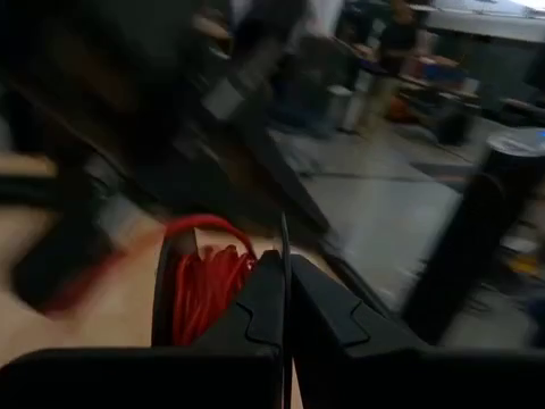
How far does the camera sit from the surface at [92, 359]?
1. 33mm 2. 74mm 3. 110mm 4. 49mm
1
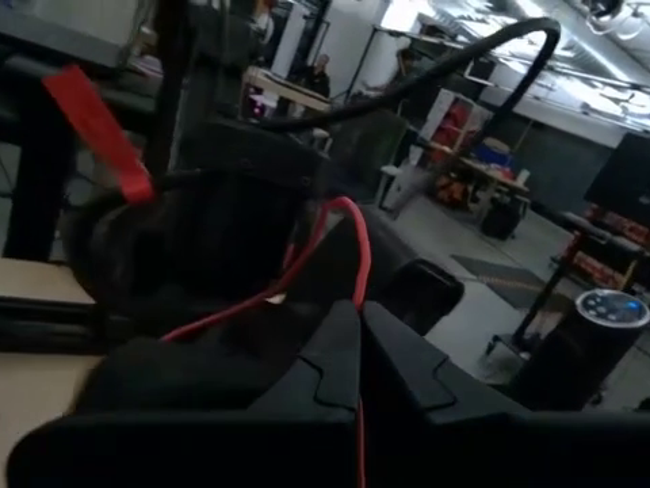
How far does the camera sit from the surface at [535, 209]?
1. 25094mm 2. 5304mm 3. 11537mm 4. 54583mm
2
